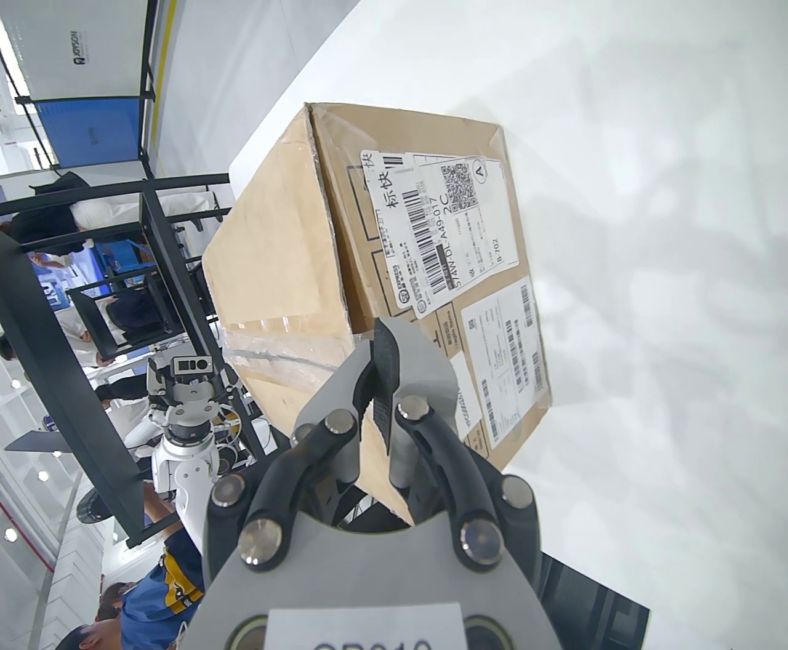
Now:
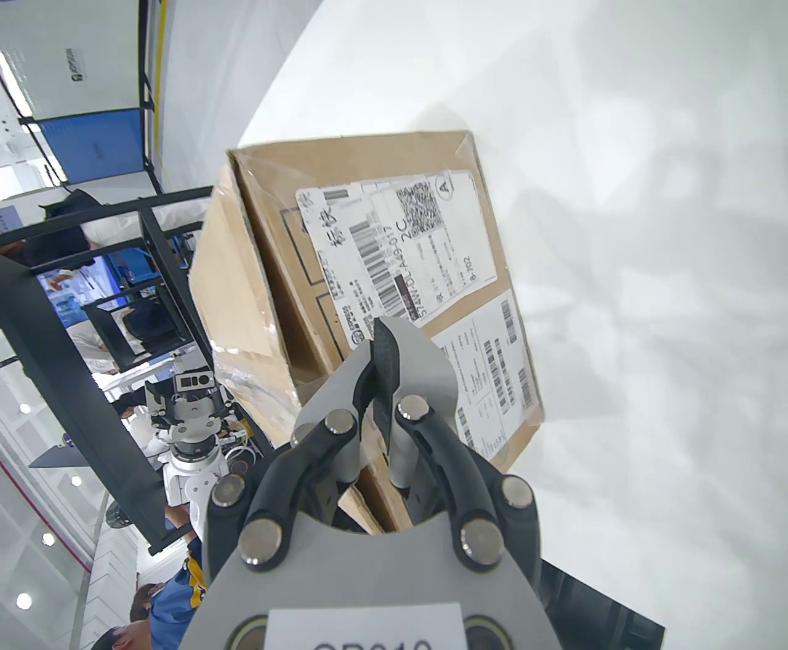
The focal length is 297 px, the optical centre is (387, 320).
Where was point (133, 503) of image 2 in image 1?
[114, 493]
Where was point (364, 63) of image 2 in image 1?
[399, 58]
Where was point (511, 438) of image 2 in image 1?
[524, 417]
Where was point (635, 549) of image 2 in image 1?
[634, 533]
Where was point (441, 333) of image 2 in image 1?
[472, 306]
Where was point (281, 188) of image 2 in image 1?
[349, 146]
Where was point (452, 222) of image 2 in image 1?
[484, 204]
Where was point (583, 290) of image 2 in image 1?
[599, 276]
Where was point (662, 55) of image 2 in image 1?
[682, 67]
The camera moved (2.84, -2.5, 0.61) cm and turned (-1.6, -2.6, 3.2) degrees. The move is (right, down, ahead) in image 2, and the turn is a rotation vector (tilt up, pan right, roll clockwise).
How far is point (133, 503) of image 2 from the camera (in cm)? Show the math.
In image 1: (114, 493)
Lens distortion: too large to triangulate
Depth ≈ 63.7 cm
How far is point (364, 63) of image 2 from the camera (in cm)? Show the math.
In image 1: (399, 58)
Lens distortion: too large to triangulate
Depth ≈ 23.6 cm
